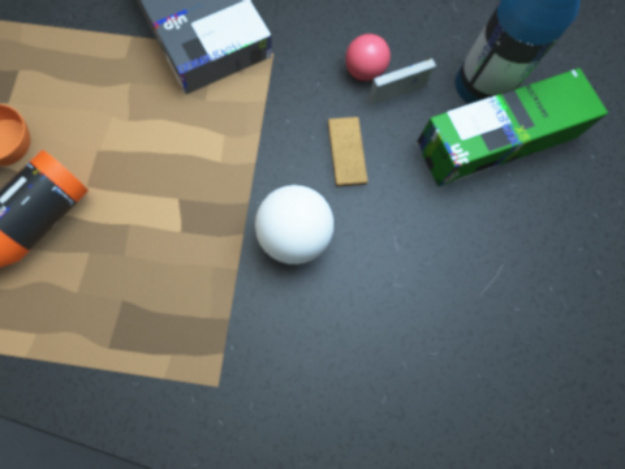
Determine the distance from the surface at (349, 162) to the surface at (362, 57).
about 4 in

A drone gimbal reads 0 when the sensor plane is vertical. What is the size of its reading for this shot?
about 73°

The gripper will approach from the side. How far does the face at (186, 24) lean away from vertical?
about 90°

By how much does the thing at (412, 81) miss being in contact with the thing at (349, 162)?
about 1 in

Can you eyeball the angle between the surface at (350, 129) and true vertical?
about 90°

